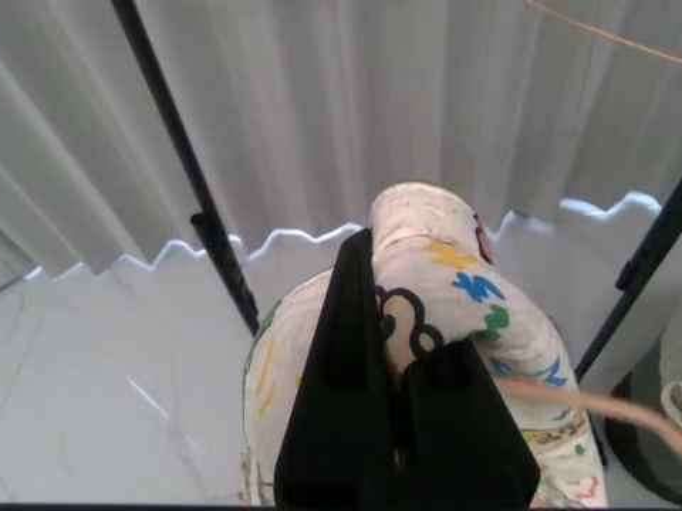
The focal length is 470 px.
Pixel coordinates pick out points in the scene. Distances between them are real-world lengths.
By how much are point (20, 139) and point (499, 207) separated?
1.393 m

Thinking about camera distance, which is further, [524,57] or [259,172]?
[259,172]

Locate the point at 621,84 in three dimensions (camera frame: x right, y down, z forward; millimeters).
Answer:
(714, -436, 1171)

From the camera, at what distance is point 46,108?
1145mm

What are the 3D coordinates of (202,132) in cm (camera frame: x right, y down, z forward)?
(-37.5, -33.3, 125.1)

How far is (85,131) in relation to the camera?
1228 mm

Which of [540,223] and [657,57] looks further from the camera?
[540,223]

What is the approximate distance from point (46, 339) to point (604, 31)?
177.0 centimetres

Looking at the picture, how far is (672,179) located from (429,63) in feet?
2.978

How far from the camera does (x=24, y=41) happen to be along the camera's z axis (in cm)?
102.9

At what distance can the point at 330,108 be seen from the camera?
1231 mm

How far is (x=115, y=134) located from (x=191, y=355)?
0.668 m

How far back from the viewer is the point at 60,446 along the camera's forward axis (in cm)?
124.9

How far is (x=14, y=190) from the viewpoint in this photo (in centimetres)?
132.4

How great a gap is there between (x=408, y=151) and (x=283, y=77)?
1.374 feet

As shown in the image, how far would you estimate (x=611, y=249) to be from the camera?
1467 mm

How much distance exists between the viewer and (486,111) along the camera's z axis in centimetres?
124.3

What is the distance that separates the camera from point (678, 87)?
47.37 inches

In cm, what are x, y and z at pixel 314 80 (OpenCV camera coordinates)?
(-6.6, -44.2, 116.4)

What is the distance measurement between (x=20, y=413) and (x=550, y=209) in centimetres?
172.4

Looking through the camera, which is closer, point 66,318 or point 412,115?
point 412,115
